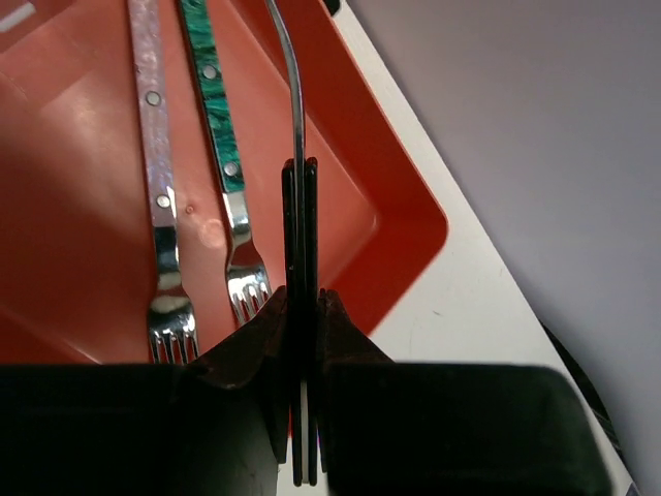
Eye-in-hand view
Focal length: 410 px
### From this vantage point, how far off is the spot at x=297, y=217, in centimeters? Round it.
~11 centimeters

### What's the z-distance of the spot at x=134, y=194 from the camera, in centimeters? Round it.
~19 centimeters

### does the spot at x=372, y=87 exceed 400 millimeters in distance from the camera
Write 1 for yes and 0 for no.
0

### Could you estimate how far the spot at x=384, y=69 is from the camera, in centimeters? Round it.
~26 centimeters

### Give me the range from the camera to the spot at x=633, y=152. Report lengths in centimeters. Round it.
~21 centimeters

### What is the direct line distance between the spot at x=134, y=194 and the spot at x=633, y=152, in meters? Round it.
~0.26 meters

